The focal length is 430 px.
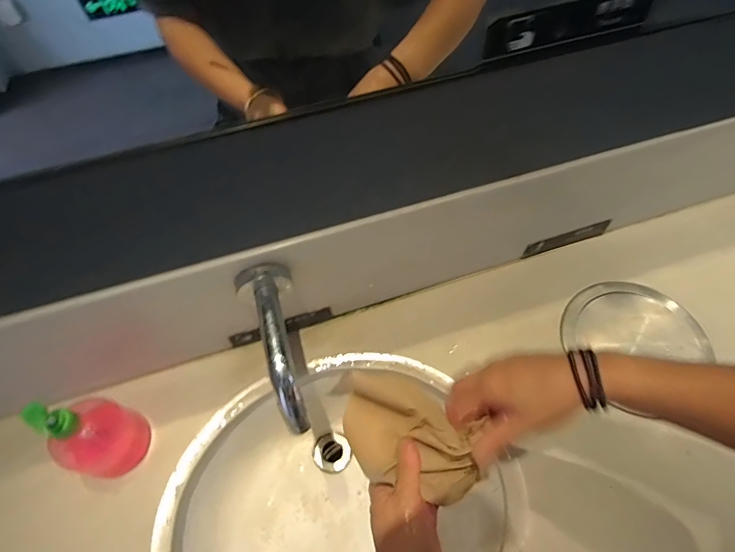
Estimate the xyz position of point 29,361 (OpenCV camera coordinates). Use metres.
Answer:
(-0.504, 0.128, 0.632)

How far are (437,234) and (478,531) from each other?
0.397 m

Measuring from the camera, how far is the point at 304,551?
605mm

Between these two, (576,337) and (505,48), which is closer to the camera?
(505,48)

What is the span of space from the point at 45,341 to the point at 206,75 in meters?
0.470

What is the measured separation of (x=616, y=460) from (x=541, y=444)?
86 mm

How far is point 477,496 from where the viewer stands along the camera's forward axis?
58.6cm

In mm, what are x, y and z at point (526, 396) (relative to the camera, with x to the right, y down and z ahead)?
(129, 98, 350)

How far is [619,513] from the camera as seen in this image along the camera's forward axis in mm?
502

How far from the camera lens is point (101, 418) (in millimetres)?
517

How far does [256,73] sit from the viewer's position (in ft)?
2.697

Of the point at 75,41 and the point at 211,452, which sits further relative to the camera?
the point at 75,41

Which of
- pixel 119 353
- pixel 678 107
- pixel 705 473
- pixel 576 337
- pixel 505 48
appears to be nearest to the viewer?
pixel 505 48

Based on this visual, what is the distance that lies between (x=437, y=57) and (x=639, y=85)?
2.811 ft

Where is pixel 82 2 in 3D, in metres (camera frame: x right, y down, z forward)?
(-1.364, -1.310, 2.005)

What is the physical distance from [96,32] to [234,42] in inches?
80.54

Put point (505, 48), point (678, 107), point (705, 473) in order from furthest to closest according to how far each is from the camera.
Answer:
point (678, 107), point (705, 473), point (505, 48)

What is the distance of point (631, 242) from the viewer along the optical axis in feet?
2.316

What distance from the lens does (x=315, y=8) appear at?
2.136 feet

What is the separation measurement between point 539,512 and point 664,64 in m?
1.110

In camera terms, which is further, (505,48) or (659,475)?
(659,475)

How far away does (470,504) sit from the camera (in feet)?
1.915

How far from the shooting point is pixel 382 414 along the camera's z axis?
0.391 metres
